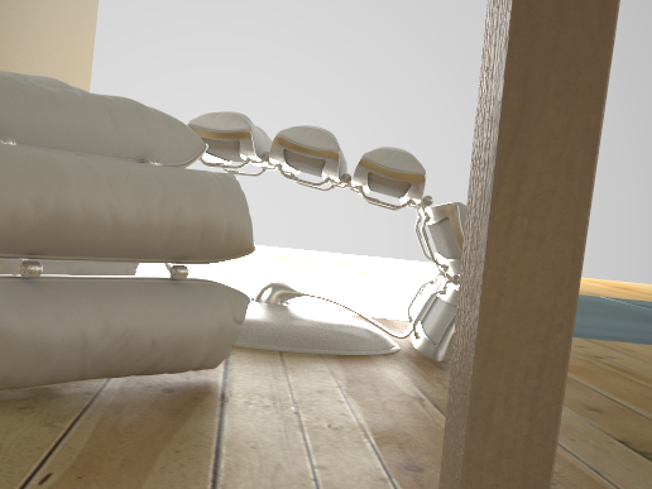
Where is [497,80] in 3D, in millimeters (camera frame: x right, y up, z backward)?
(56, 54, -373)

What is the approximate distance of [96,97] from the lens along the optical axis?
4.98 ft

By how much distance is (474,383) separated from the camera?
1.23ft

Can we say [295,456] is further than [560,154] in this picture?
Yes

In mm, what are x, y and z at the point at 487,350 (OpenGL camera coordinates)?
(52, -34, -375)

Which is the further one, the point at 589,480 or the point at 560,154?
the point at 589,480

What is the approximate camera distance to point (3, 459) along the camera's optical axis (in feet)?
3.34

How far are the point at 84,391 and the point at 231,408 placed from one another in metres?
0.19

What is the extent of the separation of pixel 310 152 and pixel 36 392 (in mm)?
820

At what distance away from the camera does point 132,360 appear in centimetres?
142

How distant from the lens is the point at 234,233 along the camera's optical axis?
1568 mm

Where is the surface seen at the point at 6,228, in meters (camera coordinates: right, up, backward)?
(-0.35, 0.02, -1.21)

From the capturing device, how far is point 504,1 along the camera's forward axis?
371 millimetres

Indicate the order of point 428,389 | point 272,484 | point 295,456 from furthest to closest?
1. point 428,389
2. point 295,456
3. point 272,484

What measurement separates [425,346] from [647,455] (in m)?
0.68

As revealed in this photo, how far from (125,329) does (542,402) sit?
1.06 meters

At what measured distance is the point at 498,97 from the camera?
0.37 metres

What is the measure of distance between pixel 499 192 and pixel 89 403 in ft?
3.44

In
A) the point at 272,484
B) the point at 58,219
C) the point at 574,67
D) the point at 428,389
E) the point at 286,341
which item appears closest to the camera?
the point at 574,67

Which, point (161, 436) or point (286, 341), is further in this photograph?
point (286, 341)

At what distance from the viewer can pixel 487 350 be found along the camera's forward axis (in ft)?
1.23

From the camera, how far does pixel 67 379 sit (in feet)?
4.41

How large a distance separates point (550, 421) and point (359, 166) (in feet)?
5.48
